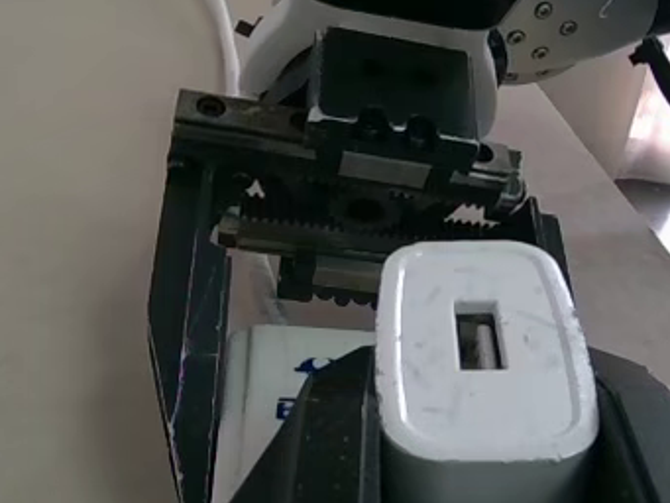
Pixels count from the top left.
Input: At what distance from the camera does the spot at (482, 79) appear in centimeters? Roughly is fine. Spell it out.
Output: seventeen centimetres
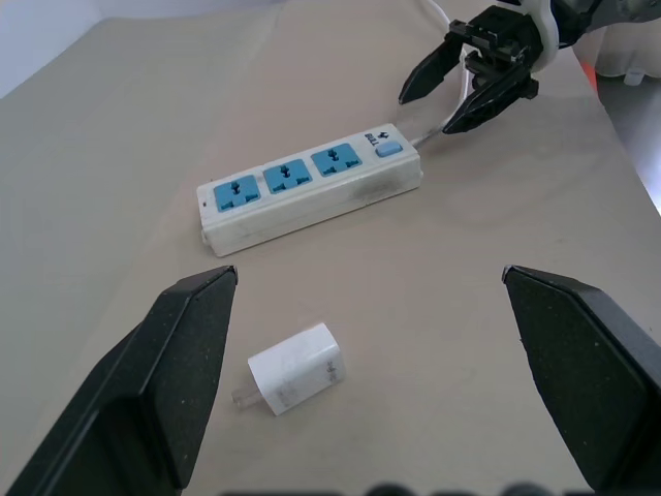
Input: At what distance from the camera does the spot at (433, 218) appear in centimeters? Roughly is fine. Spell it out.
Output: thirty centimetres
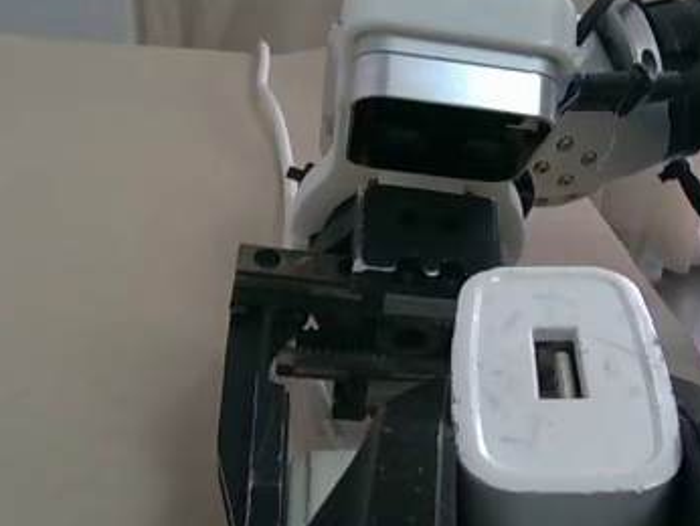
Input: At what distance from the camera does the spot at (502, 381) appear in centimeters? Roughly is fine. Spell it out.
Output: eight centimetres
